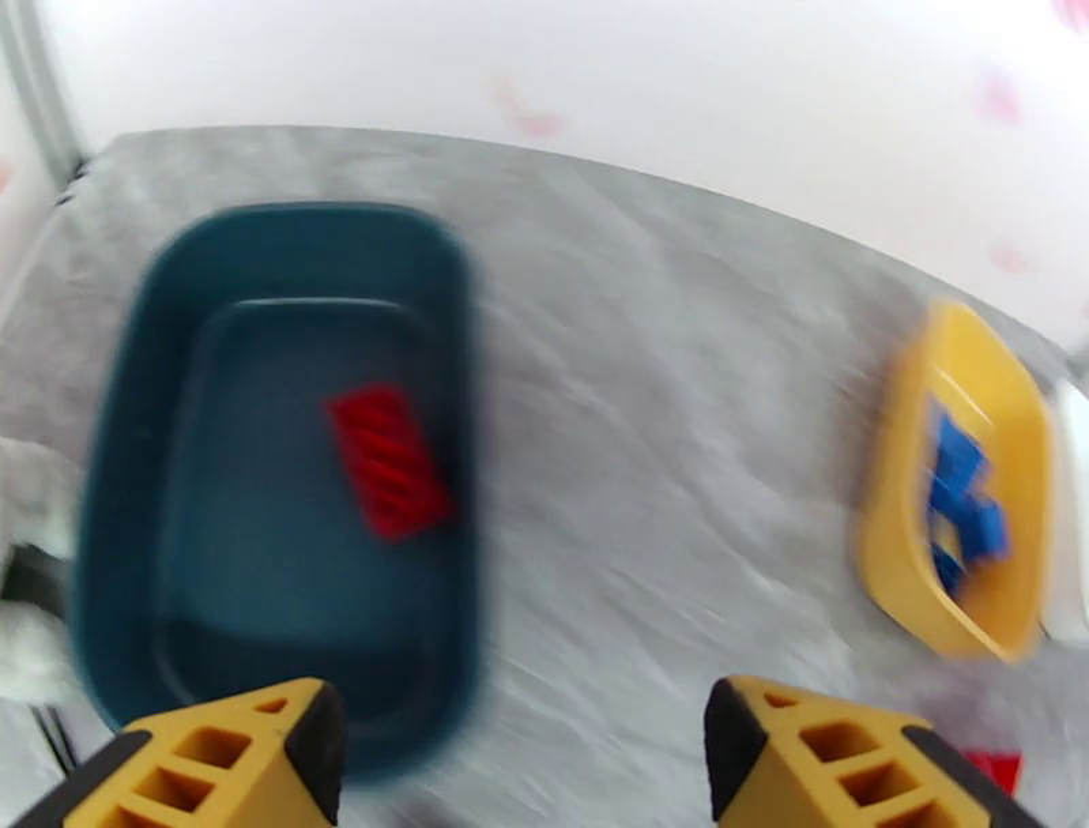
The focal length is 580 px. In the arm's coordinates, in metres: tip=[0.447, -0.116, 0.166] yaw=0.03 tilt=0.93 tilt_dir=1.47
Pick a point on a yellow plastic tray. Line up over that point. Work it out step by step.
Yellow plastic tray: pixel (959, 367)
Where the gripper would land: (481, 693)
Offset right in the image ~ 0.375 m
Offset up in the image ~ 0.202 m
Image right, in the arm's axes = (cos(yaw), sin(yaw)) = (cos(0.03), sin(0.03)) = (1.000, 0.030)
Image up, in the arm's axes = (-sin(yaw), cos(yaw)) = (-0.030, 1.000)
Move = offset right * image right + offset up * image up = 0.375 * (1.000, 0.030) + 0.202 * (-0.030, 1.000) = (0.369, 0.213) m
Target = tip + move = (0.447, -0.116) + (0.369, 0.213) = (0.816, 0.097) m
Length of the move = sqrt(0.369**2 + 0.213**2) = 0.426 m
Lined up before the move (within 0.02 m)? 0.426 >= 0.02, so no
